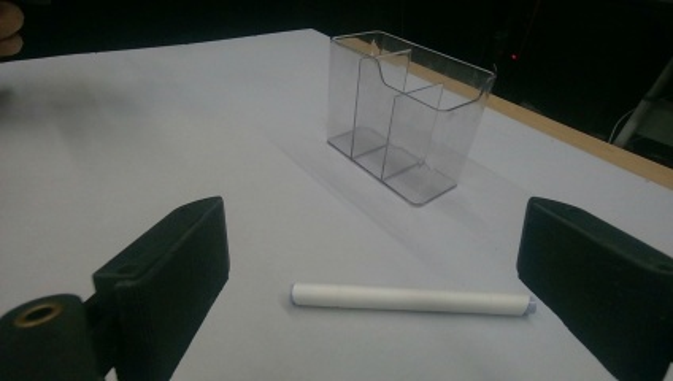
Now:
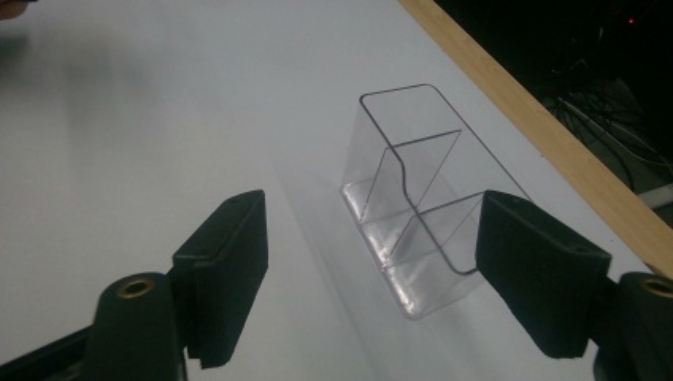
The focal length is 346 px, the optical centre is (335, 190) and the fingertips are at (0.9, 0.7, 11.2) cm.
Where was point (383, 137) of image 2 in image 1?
[356, 53]
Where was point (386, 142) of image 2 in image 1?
[360, 55]
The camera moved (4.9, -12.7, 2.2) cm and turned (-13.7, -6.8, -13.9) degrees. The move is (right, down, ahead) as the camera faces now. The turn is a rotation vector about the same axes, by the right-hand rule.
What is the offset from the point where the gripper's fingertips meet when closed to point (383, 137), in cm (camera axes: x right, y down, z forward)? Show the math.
In image 1: (356, 53)
Lens distortion: small
With the camera's turn undone = (356, 53) rotated by (13.7, 6.8, 13.9) degrees = (452, -42)
Parallax in y = -42 - 137 = -179 px
Pixels from centre = -42 - 190 = -232 px
Depth = (focal length · move down - pixels from centre · move ahead) / parallax = (346 · (-12.7) - (-232) · 2.2) / (-179) = (-4394.2 - (-510.4)) / (-179) = -3883.8 / (-179) = 21.7 cm
Right of the camera = (x - centre x) · depth / focal length = (383 - 335) · 21.7 / 346 = 3.0 cm
Down from the camera = (y - centre y) · depth / focal length = (137 - 190) · 21.7 / 346 = -3.3 cm
Offset = (right, down, depth) - fingertips = (3.0, -3.3, 21.7) - (0.9, 0.7, 11.2) = (2.1, -4.0, 10.5) cm
Would closing now pinch that exact spot? no
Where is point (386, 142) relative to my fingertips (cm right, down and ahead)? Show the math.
In image 1: (360, 55)
Lens distortion: small
With the camera's turn undone = (360, 55) rotated by (13.7, 6.8, 13.9) degrees = (456, -39)
Parallax in y = -39 - 142 = -181 px
Pixels from centre = -39 - 190 = -229 px
Depth = (focal length · move down - pixels from centre · move ahead) / parallax = (346 · (-12.7) - (-229) · 2.2) / (-181) = (-4394.2 - (-503.8)) / (-181) = -3890.4 / (-181) = 21.5 cm
Right of the camera = (x - centre x) · depth / focal length = (386 - 335) · 21.5 / 346 = 3.2 cm
Down from the camera = (y - centre y) · depth / focal length = (142 - 190) · 21.5 / 346 = -3.0 cm
Offset = (right, down, depth) - fingertips = (3.2, -3.0, 21.5) - (0.9, 0.7, 11.2) = (2.3, -3.7, 10.3) cm
Would closing now pinch that exact spot? no
